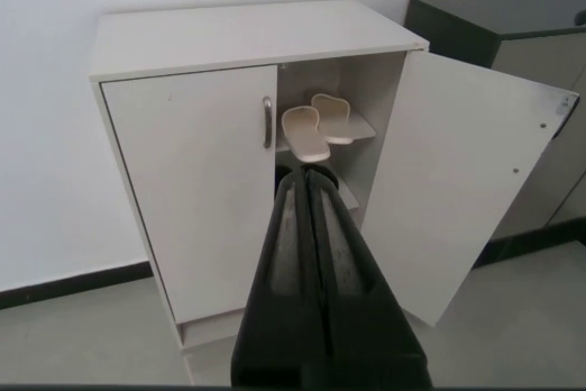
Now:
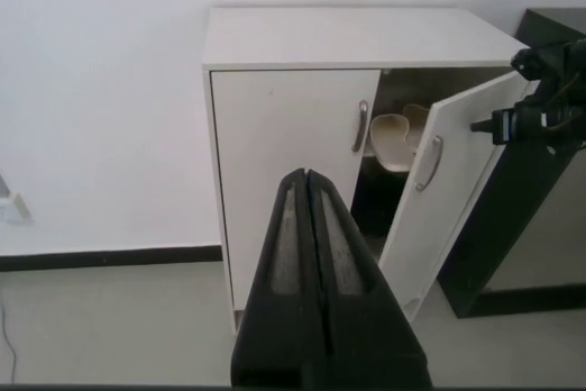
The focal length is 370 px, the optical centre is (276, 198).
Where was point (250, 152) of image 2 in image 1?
[160, 161]
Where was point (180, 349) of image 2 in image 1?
[124, 375]
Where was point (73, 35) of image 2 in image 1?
out of view
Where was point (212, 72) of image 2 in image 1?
[102, 83]
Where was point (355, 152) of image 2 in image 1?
[267, 148]
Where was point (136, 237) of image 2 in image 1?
[60, 266]
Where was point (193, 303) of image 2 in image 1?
[134, 325]
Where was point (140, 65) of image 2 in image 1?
[31, 82]
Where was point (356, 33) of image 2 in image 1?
[252, 30]
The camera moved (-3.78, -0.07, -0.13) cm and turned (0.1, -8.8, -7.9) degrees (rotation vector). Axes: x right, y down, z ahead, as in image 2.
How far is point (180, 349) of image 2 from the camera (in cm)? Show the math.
Same point in image 1: (124, 375)
Lens distortion: small
Corrected for the turn = (124, 375) rotated by (-0.1, 8.8, 7.9) degrees = (165, 349)
Parallax in x = 165 − 180 = -15 px
Pixels from centre = 165 − 276 = -111 px
Depth = (focal length × move right − pixels from centre × move ahead) / parallax = (370 × (-3.78) − (-111) × (-0.13)) / (-15) = (-1398.6 − 14.43) / (-15) = -1413.03 / (-15) = 94.2 cm
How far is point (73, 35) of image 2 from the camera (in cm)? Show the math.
Same point in image 1: out of view, so can't triangulate
Depth by eye ≈ 68.5 cm
